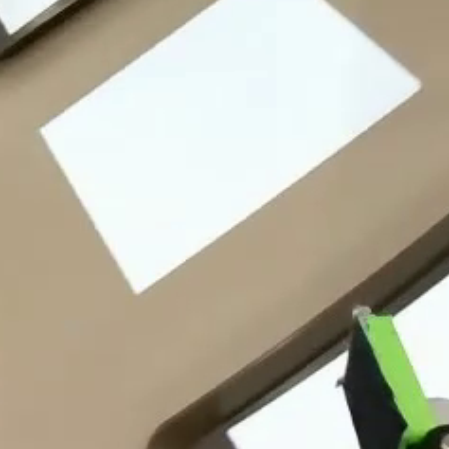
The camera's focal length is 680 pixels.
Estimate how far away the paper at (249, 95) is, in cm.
61.9
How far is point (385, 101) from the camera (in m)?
0.554
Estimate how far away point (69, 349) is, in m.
0.541
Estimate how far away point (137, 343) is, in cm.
52.2
